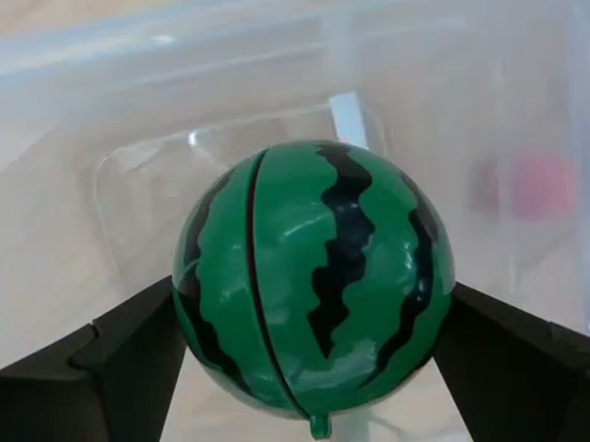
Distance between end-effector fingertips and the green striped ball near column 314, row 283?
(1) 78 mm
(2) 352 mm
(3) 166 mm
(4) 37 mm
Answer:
(4) 37 mm
